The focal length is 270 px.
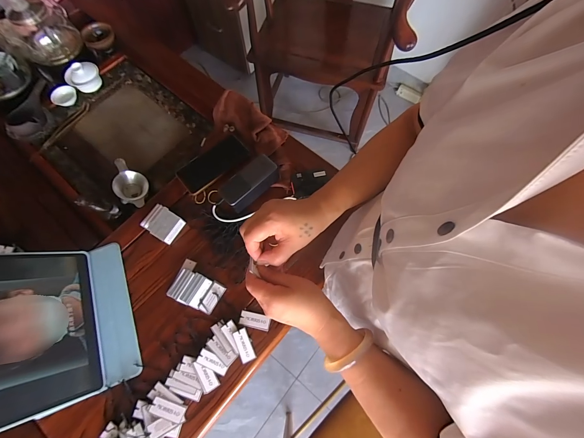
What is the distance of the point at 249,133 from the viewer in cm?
65.4

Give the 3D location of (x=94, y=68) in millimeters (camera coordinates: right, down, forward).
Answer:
(-563, -429, 773)

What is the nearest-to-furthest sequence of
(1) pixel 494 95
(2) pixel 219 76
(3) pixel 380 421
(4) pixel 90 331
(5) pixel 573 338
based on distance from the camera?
(5) pixel 573 338, (1) pixel 494 95, (3) pixel 380 421, (4) pixel 90 331, (2) pixel 219 76

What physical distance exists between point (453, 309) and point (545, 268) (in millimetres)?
56

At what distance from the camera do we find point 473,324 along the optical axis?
0.554 ft

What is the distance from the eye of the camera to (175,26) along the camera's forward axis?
1623mm

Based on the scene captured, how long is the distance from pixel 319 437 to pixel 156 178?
0.800 m

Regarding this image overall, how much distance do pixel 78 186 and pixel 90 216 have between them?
0.105 meters

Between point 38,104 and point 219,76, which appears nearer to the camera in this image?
point 38,104

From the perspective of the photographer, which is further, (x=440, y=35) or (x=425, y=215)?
(x=440, y=35)

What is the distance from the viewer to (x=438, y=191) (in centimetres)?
21.4

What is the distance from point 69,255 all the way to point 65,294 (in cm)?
8.0

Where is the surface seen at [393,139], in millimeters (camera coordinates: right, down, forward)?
(134, -105, 359)

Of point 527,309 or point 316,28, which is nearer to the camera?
point 527,309

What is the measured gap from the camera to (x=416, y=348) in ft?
0.671

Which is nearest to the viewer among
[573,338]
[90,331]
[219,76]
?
[573,338]

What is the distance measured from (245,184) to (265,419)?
41.34 inches

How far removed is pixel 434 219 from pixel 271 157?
47.5cm

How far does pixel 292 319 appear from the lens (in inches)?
12.64

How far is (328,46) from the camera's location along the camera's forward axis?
1265 mm

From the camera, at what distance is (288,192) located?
61.1 cm

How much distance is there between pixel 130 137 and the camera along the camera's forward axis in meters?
0.741

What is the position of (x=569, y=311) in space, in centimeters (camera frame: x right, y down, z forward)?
(14.1, 4.7, 13.8)
